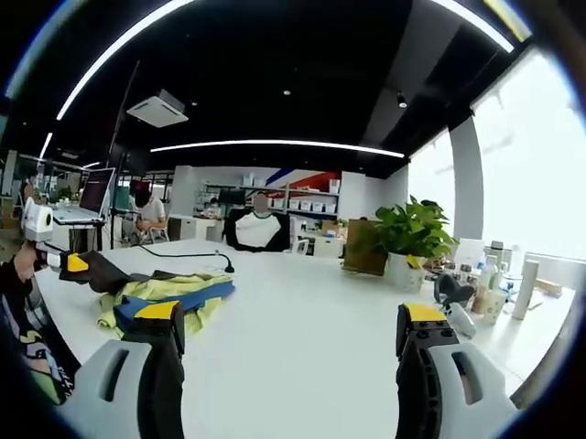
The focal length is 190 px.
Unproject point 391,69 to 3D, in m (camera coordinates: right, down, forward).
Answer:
(1.158, -1.723, 1.502)

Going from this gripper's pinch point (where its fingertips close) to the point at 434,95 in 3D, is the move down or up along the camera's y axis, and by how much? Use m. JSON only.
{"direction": "up", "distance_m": 1.720}

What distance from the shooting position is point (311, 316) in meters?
0.400

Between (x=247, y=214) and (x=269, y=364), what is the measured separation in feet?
4.062

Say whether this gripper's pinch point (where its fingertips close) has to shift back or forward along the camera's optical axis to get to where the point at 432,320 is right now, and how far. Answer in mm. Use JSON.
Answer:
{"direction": "back", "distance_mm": 51}

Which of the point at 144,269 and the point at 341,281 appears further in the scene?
the point at 341,281

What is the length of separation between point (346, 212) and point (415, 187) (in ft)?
6.903

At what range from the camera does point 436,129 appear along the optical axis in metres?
2.348

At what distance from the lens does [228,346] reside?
25.1cm

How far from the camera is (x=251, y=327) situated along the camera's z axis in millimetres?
323

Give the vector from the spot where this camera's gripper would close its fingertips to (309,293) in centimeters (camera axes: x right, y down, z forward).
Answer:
(4.2, 17.1, 42.5)

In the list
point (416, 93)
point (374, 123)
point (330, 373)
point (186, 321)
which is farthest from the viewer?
point (374, 123)

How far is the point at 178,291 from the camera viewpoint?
0.380 metres

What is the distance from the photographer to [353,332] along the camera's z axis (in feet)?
1.084

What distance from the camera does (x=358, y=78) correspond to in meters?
1.957

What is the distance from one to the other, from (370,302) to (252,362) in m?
0.402

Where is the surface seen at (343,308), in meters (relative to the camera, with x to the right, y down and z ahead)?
(0.137, 0.236, 0.452)

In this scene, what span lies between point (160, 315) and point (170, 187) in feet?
23.609

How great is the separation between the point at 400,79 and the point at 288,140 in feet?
8.774

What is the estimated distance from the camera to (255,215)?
4.590 ft

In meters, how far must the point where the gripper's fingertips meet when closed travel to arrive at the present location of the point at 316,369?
0.193

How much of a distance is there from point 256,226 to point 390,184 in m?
4.764

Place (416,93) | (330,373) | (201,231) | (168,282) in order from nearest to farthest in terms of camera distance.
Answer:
(330,373)
(168,282)
(416,93)
(201,231)

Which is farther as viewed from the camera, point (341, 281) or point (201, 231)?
point (201, 231)

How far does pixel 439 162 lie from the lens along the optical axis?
2.508m

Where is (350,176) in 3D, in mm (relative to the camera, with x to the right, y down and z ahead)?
(1707, -1210, 5329)

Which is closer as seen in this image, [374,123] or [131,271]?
[131,271]
